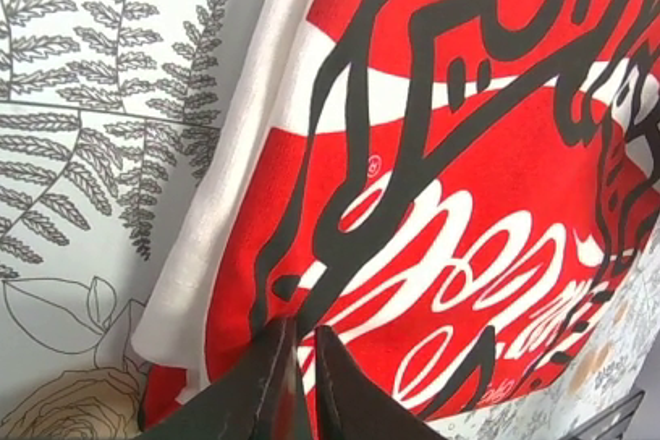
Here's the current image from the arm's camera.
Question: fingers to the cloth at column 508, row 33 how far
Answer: 9.1 cm.

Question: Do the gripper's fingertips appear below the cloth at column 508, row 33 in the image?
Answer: Yes.

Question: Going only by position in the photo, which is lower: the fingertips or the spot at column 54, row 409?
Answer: The spot at column 54, row 409.

